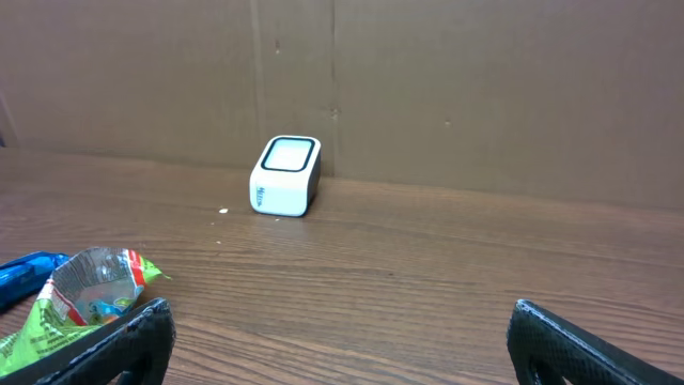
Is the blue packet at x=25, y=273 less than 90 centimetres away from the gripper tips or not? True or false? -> true
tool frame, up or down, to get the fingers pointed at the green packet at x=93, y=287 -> down
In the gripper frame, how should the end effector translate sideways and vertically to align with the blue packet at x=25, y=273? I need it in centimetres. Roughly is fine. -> left: 32 centimetres, then down: 15 centimetres
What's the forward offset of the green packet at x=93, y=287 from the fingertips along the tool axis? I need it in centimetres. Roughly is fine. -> 17 centimetres
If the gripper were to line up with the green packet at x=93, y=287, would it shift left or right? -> left
